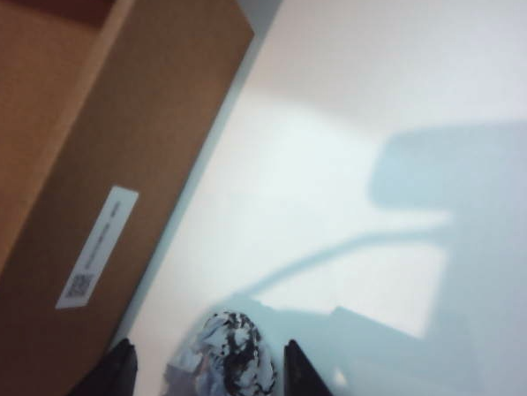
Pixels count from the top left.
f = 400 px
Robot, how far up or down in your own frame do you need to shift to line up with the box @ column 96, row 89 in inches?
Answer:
1.9 up
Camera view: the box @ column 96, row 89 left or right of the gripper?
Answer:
left
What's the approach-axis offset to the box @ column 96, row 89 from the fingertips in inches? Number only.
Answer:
1.9
